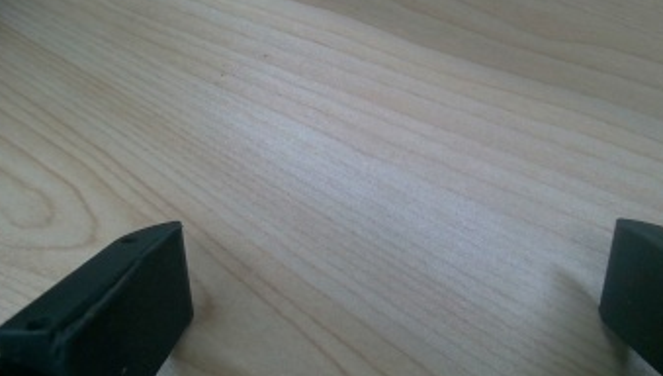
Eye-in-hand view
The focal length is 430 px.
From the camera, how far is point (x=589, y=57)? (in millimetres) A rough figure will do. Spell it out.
one hundred thirty-nine millimetres
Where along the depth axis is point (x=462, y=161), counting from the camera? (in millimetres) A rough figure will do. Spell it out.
one hundred twenty-one millimetres
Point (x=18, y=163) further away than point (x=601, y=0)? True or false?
false
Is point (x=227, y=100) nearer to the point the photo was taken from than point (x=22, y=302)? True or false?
false
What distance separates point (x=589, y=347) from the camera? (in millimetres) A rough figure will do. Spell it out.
ninety-six millimetres
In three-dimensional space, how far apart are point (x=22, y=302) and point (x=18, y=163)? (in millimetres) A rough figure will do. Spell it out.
forty-three millimetres
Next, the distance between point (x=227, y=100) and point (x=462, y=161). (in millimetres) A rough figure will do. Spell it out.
seventy-four millimetres
